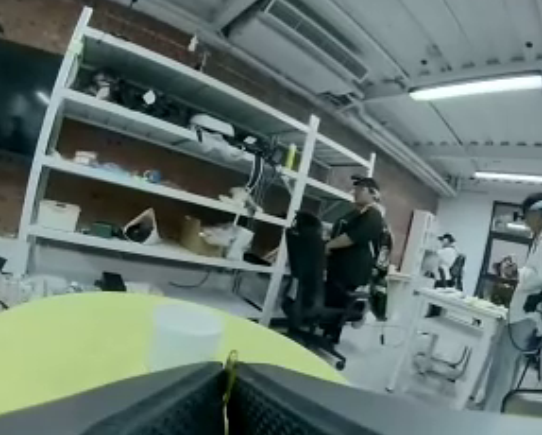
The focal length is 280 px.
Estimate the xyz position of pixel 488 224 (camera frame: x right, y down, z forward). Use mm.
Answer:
(4712, 126, 5624)

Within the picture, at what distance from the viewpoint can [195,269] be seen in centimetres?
280.4

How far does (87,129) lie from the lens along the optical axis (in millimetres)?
2022

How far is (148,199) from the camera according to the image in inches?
95.29

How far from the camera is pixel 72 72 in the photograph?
177.8 cm

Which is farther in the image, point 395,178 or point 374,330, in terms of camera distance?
point 395,178

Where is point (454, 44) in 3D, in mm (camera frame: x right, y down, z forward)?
(1829, -1658, 2386)

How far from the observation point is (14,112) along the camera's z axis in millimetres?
1356

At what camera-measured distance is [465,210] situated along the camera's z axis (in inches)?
234.64

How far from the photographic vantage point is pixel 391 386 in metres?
2.041

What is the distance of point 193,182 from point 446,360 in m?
3.536

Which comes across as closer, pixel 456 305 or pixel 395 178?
pixel 456 305

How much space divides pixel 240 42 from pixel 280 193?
1696 millimetres

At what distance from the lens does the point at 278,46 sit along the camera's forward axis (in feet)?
8.548

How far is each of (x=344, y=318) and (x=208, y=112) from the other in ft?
7.289

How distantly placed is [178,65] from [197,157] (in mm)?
994

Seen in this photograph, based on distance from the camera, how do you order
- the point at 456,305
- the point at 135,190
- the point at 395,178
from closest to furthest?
the point at 456,305 → the point at 135,190 → the point at 395,178

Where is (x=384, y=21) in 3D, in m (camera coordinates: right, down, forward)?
(1.118, -1.827, 2.384)

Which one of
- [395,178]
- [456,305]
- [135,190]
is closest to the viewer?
[456,305]

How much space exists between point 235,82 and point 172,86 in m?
0.932

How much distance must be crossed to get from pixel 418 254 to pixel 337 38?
14.224 ft

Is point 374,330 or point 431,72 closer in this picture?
point 431,72

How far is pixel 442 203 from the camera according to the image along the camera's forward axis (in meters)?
6.310
